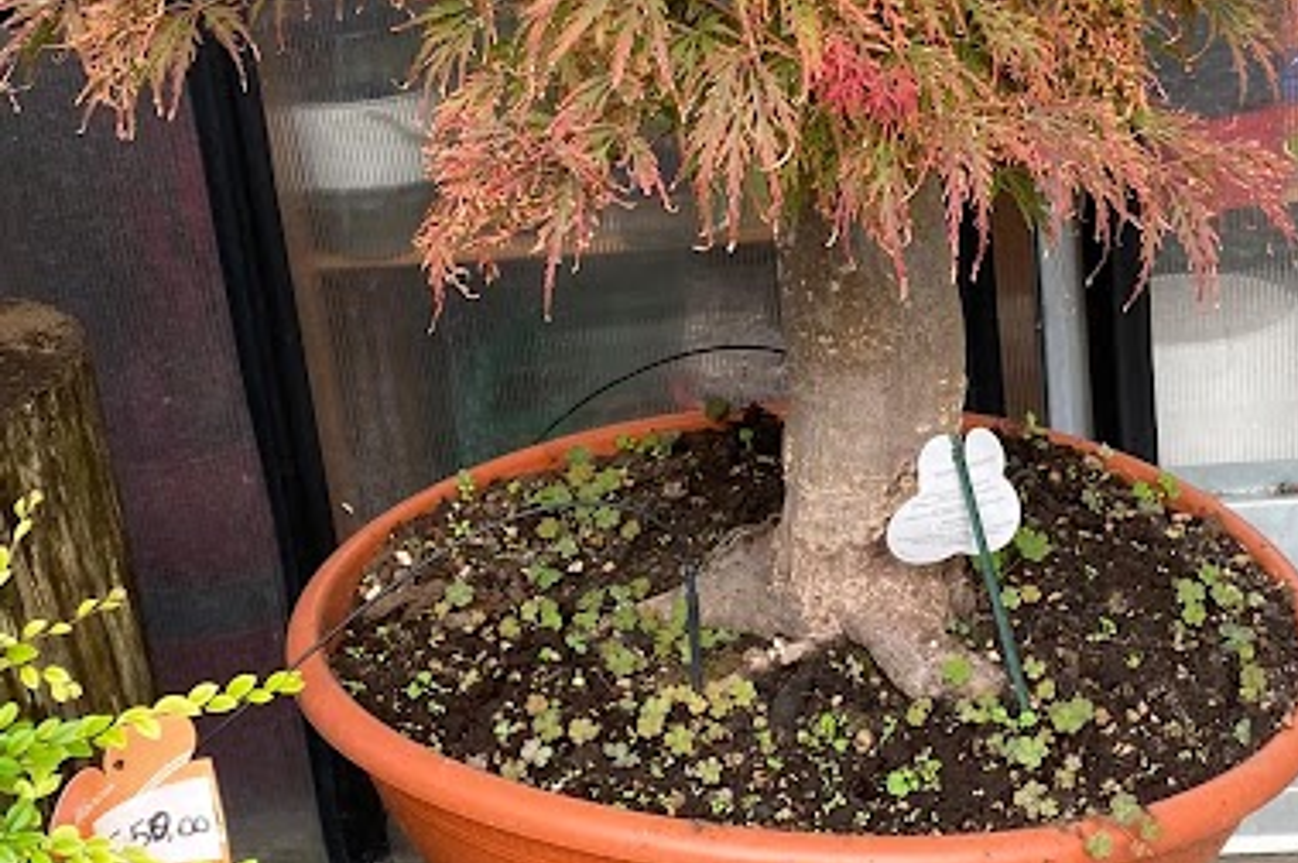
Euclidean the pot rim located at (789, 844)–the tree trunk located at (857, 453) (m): 0.24
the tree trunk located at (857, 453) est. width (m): 0.09
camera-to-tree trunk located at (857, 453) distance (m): 1.76
